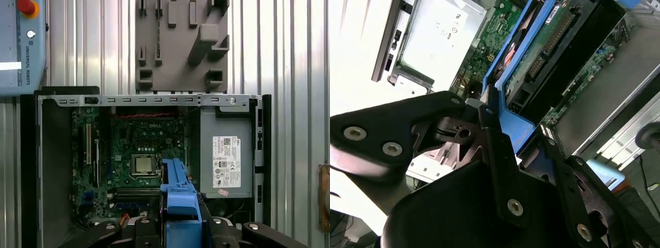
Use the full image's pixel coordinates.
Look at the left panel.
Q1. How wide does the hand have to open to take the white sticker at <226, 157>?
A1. 4.2 centimetres

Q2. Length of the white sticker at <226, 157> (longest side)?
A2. 7.7 centimetres

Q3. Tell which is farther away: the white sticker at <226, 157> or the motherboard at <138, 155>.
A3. The motherboard

